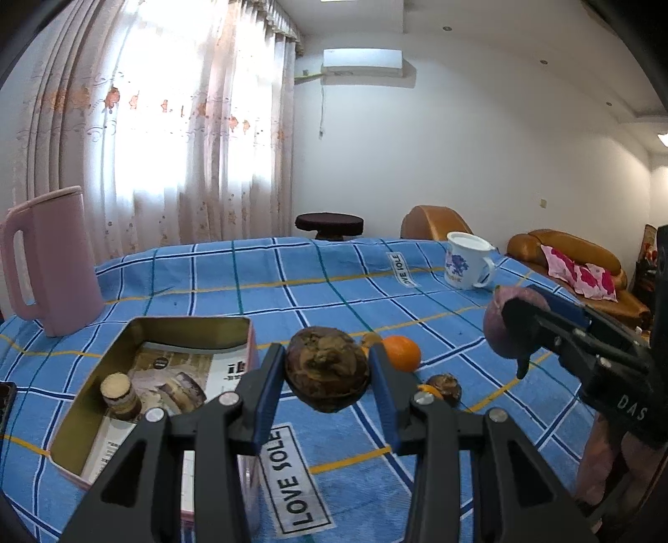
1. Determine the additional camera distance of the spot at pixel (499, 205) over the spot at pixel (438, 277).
1648 millimeters
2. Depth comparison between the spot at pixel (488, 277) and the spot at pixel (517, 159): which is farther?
The spot at pixel (517, 159)
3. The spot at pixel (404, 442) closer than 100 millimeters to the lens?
Yes
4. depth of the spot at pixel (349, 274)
461 millimeters
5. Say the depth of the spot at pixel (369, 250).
489 millimeters
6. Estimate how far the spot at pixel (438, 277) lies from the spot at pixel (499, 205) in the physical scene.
2440 millimeters
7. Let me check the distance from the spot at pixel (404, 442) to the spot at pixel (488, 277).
461 millimeters
